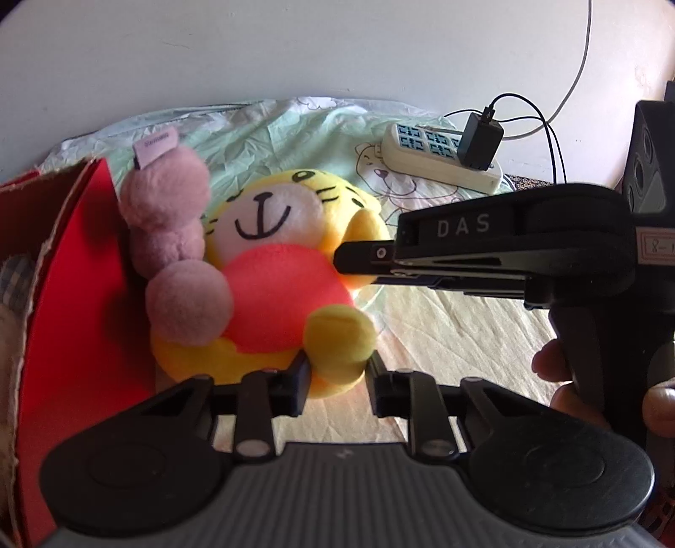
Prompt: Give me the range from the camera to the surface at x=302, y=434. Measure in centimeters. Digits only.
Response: 18.0

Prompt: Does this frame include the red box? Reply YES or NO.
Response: YES

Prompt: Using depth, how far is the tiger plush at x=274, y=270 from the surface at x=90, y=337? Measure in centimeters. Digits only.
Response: 10.2

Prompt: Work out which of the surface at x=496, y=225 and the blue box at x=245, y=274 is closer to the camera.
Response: no blue box in view

